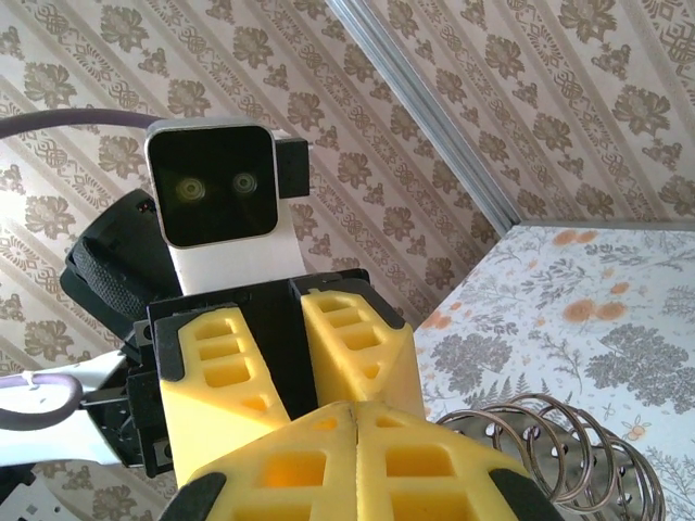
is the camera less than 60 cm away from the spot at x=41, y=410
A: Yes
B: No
A: Yes
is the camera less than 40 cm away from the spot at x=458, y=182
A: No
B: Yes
A: No
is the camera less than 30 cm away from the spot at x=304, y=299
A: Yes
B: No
A: Yes
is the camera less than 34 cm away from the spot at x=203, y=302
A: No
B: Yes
B: Yes
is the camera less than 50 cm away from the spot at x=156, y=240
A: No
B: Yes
B: Yes
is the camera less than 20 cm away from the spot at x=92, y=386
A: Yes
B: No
B: No
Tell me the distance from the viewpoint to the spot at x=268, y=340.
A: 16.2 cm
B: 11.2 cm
A: 16.2 cm
